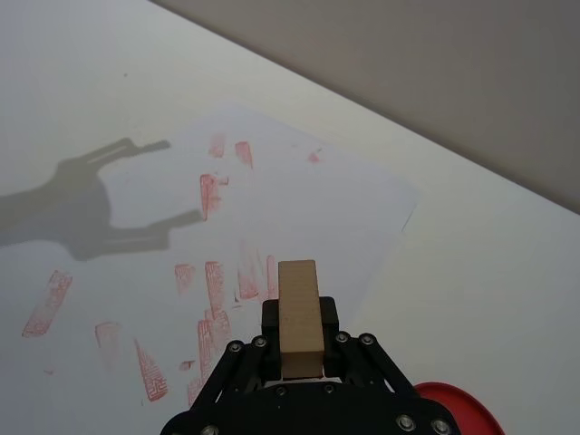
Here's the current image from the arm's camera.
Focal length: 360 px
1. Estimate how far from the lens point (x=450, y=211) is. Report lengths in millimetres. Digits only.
293
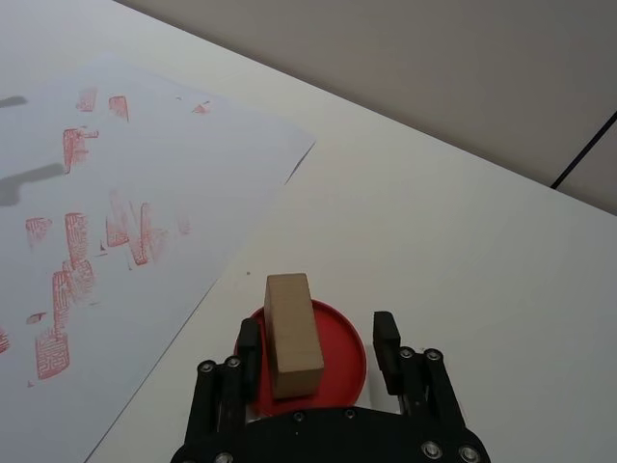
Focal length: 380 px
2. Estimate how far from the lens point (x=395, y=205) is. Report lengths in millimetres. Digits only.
278
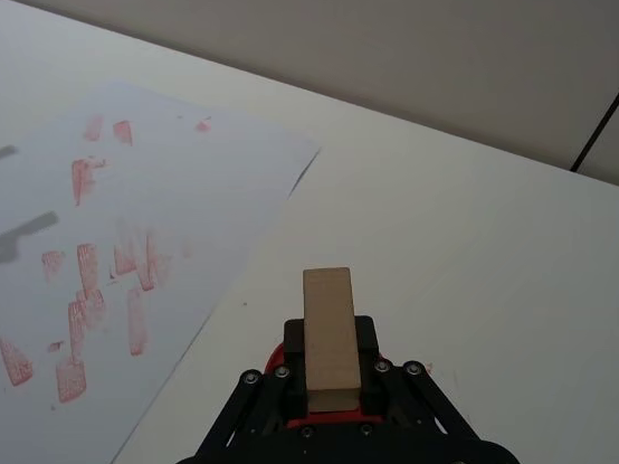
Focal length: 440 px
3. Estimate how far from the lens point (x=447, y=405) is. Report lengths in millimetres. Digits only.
130
